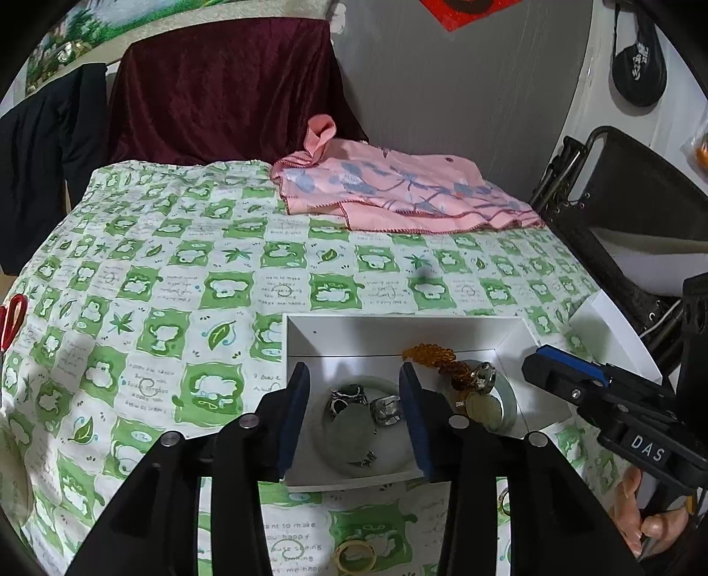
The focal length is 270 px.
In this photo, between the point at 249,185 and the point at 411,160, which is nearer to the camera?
the point at 249,185

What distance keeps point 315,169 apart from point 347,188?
0.239 ft

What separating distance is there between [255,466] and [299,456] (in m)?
0.087

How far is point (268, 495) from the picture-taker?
116mm

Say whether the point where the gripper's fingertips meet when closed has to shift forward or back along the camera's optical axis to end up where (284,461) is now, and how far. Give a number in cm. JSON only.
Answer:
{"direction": "back", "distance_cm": 6.2}

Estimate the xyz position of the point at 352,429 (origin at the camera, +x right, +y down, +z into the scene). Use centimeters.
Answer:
(-0.2, 7.4, 14.5)

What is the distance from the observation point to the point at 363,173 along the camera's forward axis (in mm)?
397

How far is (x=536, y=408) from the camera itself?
168 mm

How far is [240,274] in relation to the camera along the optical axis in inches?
8.92

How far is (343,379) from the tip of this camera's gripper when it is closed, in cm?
5.1

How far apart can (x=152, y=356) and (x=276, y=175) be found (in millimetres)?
310

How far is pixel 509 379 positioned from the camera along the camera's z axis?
0.659 feet

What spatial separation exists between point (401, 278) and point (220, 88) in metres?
0.441

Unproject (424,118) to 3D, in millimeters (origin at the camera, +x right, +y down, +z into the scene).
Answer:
(180, -480, 585)

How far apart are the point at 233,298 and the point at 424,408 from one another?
0.177 m

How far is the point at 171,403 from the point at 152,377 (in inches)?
1.03

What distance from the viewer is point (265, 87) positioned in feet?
1.087

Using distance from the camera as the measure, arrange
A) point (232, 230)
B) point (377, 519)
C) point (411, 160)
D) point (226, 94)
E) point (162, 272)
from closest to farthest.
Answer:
point (377, 519) → point (162, 272) → point (232, 230) → point (226, 94) → point (411, 160)

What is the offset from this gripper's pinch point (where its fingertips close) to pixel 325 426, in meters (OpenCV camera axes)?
(-0.018, 0.039, 0.020)

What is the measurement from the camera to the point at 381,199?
32.8 cm

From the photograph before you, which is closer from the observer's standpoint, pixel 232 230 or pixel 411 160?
pixel 232 230

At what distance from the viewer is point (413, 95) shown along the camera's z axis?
535mm

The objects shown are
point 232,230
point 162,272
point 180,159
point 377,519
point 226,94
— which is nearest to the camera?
point 377,519

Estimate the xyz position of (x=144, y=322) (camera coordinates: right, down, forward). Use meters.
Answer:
(-0.168, 0.017, 0.170)

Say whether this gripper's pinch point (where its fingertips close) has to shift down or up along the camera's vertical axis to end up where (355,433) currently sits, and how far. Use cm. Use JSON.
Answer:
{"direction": "down", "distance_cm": 4.1}

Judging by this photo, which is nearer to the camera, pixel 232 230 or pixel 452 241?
pixel 232 230

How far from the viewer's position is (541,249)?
41.6 cm
